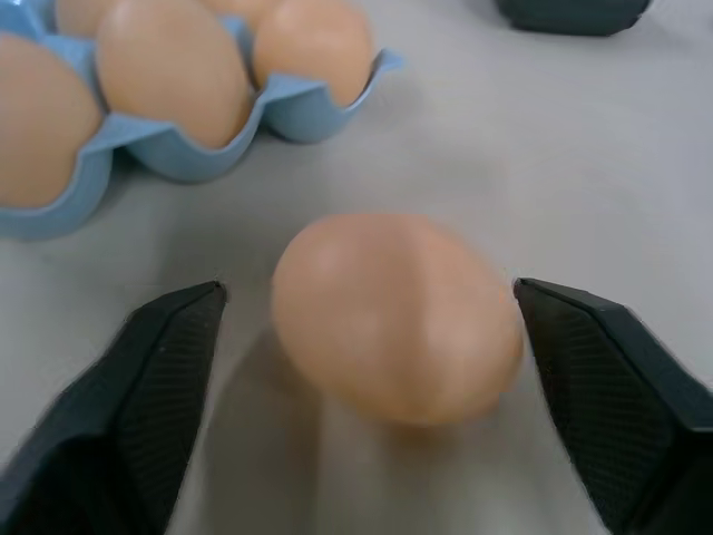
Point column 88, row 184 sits 11.8 cm from the camera.
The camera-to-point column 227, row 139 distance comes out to 13.2 cm.
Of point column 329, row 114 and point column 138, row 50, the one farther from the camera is point column 329, row 114.
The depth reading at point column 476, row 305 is 8.2 cm.
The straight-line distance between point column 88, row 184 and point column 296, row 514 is 9.8 cm.
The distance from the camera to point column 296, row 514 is 8.5 cm.
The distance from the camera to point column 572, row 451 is 7.7 cm.
